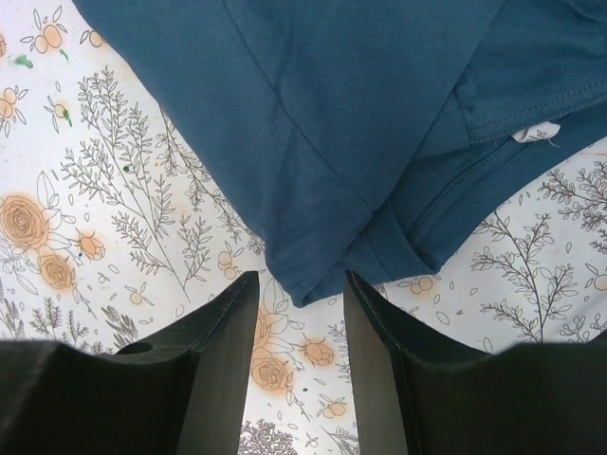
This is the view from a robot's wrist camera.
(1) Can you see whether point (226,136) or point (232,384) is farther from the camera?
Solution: Point (226,136)
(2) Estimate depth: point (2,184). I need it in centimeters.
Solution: About 25.8 centimetres
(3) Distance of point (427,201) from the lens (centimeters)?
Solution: About 20.4 centimetres
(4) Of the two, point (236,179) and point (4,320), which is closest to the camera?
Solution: Point (236,179)
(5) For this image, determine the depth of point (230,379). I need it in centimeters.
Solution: About 9.4 centimetres
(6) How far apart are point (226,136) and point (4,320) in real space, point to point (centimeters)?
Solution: About 25.2 centimetres
